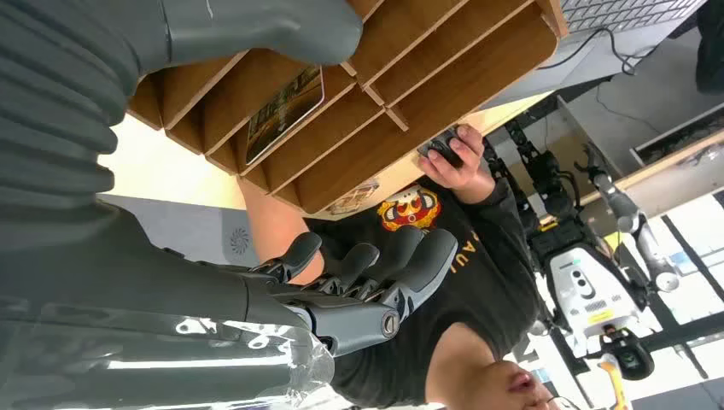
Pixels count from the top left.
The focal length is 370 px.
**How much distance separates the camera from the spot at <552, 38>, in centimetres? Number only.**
18.1

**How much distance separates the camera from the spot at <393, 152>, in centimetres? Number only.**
22.5

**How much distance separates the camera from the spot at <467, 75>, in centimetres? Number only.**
20.2

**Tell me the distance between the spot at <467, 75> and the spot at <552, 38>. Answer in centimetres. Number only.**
4.4

